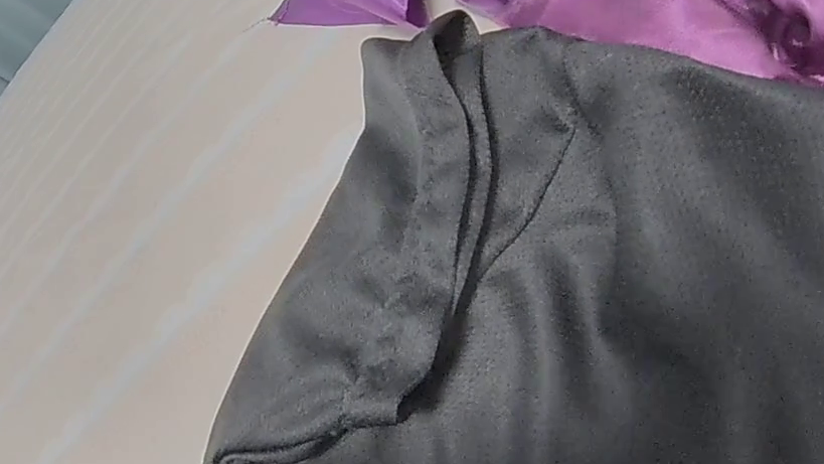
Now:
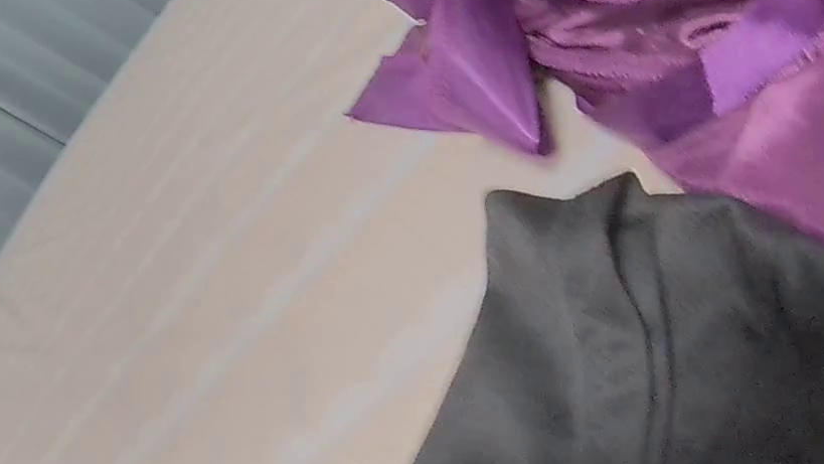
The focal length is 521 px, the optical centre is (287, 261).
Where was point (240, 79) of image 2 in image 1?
[184, 1]
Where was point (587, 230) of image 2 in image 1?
[421, 48]
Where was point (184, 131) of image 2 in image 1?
[129, 50]
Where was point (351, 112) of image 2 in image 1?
[274, 17]
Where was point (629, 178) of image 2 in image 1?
[461, 16]
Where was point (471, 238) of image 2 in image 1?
[359, 97]
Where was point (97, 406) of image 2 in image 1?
[36, 289]
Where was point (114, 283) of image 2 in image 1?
[56, 185]
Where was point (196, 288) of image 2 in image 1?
[132, 173]
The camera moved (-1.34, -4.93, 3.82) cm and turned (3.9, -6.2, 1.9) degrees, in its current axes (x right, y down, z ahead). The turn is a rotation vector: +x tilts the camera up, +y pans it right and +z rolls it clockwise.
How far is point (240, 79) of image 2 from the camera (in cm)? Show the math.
Match in image 1: (184, 1)
Lens distortion: too large to triangulate
Estimated depth ≈ 42.6 cm
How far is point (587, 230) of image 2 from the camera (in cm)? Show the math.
Match in image 1: (421, 48)
Lens distortion: too large to triangulate
Estimated depth ≈ 11.4 cm
